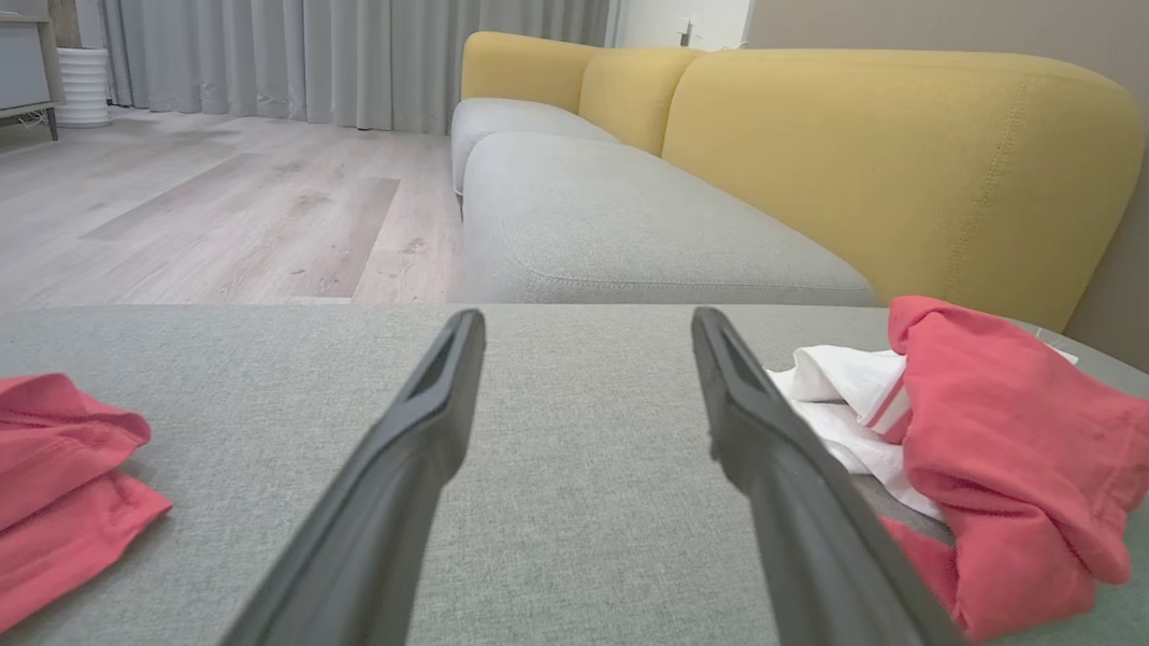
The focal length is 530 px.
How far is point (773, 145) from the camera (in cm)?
109.7
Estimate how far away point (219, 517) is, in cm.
20.5
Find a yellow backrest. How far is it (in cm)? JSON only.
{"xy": [945, 161], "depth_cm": 70.9}
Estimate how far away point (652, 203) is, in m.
0.85
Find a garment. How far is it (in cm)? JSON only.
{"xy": [23, 514], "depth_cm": 17.0}
